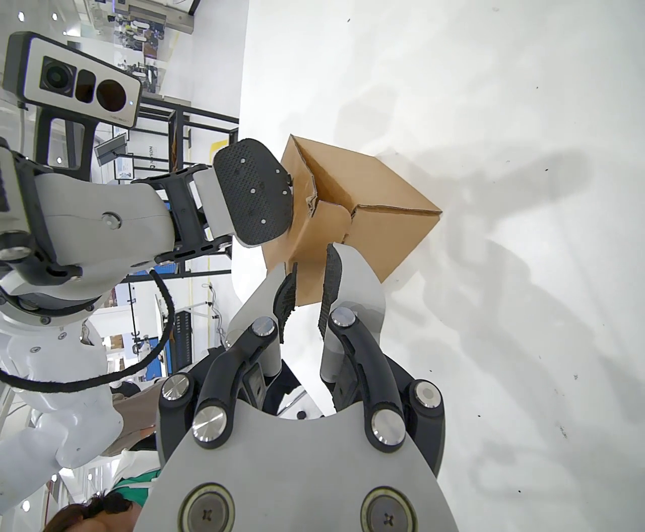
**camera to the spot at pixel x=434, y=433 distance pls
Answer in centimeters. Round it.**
6

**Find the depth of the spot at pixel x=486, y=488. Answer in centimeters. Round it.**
14

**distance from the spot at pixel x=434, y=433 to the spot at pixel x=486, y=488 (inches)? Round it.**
6

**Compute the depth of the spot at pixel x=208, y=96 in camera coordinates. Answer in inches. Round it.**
106

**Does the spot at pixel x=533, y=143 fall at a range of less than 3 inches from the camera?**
no

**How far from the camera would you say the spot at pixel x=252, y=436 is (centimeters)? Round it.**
6

